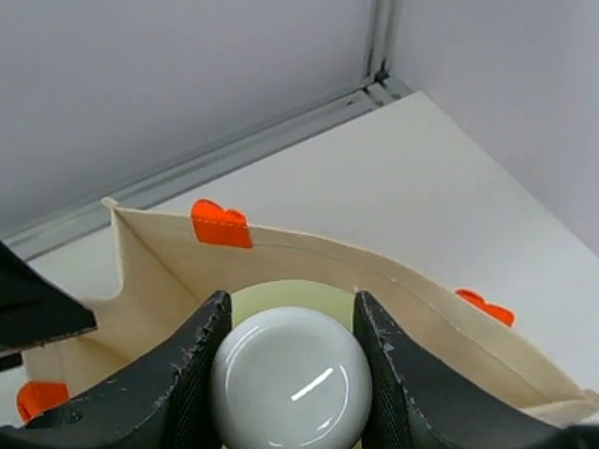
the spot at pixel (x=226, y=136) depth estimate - 82.3 centimeters
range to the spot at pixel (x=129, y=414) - 7.5 centimeters
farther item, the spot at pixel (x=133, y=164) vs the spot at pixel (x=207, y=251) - the spot at pixel (x=133, y=164)
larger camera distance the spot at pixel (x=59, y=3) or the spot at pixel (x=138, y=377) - the spot at pixel (x=59, y=3)
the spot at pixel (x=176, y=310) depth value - 47.8 centimeters
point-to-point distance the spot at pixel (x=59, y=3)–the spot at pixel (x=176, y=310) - 33.3 centimeters
